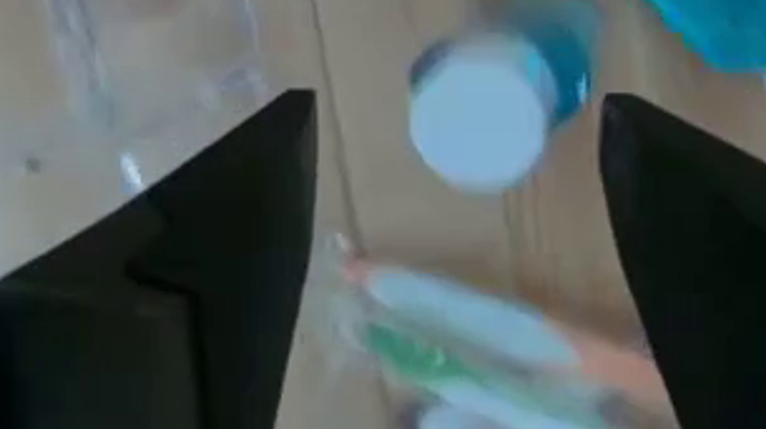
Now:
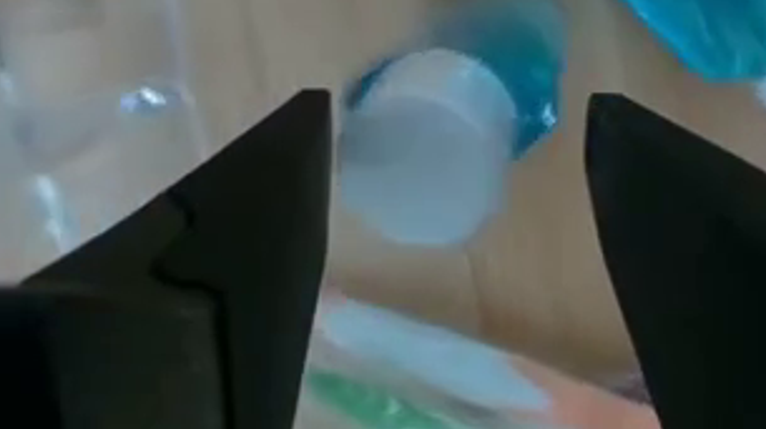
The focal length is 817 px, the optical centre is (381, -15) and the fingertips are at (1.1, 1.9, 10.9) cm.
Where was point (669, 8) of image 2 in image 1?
[688, 7]
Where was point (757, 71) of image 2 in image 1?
[765, 63]
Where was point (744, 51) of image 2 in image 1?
[754, 46]
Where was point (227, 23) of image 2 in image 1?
[295, 13]
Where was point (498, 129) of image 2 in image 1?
[541, 100]
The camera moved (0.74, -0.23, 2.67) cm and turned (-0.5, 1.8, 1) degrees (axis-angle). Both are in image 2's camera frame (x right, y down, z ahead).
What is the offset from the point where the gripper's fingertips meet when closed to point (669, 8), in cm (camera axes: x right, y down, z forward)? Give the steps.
Same point in image 1: (688, 7)
Lens distortion: small, but there's too little parallax to triangulate reliably
Depth: about 16.7 cm
Right of the camera = (x - centre x) * depth / focal length = (669 - 381) * 16.7 / 817 = 5.9 cm
Down from the camera = (y - centre y) * depth / focal length = (8 - (-15)) * 16.7 / 817 = 0.5 cm
Offset = (right, down, depth) - fingertips = (5.9, 0.5, 16.7) - (1.1, 1.9, 10.9) = (4.8, -1.4, 5.8) cm
Would the fingertips close on that exact spot? no
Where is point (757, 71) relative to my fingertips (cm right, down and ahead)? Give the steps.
Same point in image 1: (765, 63)
Lens distortion: small
Corrected for the turn = (765, 63) rotated by (0.5, -1.8, -1) degrees = (735, 48)
Disparity in y = 48 - 71 = -23 px
Pixels from centre = 48 - (-15) = 63 px
Depth = (focal length * move down - pixels from centre * move ahead) / disparity = (817 * (-0.23) - 63 * 2.67) / (-23) = (-187.91 - 168.21) / (-23) = -356.12 / (-23) = 15.5 cm
Right of the camera = (x - centre x) * depth / focal length = (757 - 381) * 15.5 / 817 = 7.1 cm
Down from the camera = (y - centre y) * depth / focal length = (71 - (-15)) * 15.5 / 817 = 1.6 cm
Offset = (right, down, depth) - fingertips = (7.1, 1.6, 15.5) - (1.1, 1.9, 10.9) = (6.0, -0.3, 4.6) cm
Would the fingertips close on that exact spot? no
